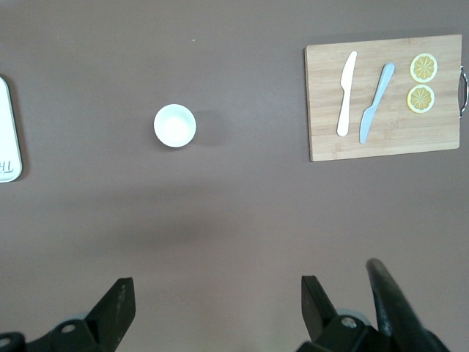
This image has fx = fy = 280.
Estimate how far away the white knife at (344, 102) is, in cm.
56.7
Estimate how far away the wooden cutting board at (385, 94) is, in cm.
58.0
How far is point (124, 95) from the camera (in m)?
0.58
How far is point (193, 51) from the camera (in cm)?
57.5
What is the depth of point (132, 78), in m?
0.58
